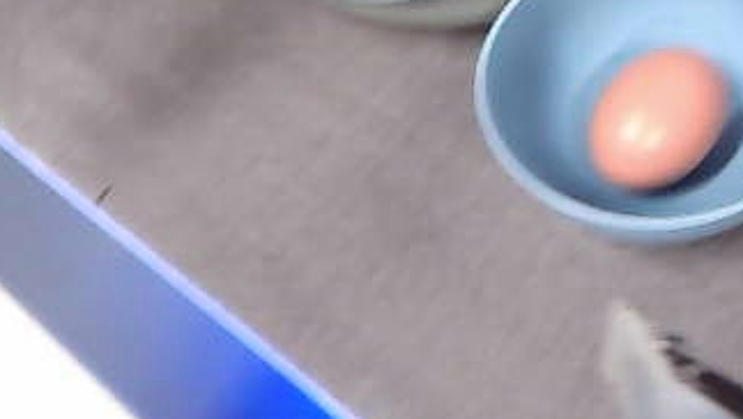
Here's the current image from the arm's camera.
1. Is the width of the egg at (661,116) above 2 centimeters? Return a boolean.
true
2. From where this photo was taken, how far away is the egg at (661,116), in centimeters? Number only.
37.0
